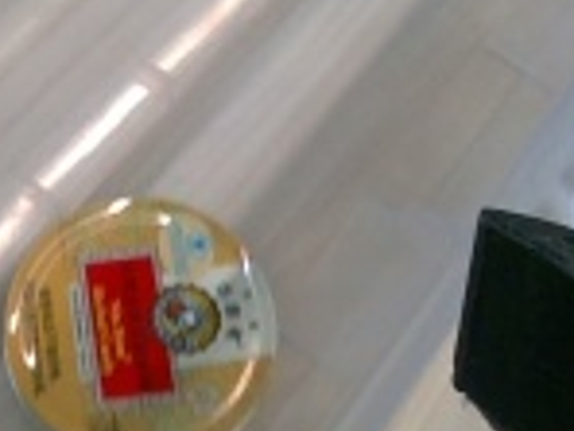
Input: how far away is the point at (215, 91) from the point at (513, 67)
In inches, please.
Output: 3.9in
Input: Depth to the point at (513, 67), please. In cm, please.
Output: 29.9cm
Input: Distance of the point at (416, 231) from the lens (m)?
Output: 0.268m
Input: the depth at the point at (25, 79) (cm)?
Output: 26.0cm
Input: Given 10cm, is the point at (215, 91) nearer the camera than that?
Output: Nope
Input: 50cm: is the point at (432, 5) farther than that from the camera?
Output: Nope
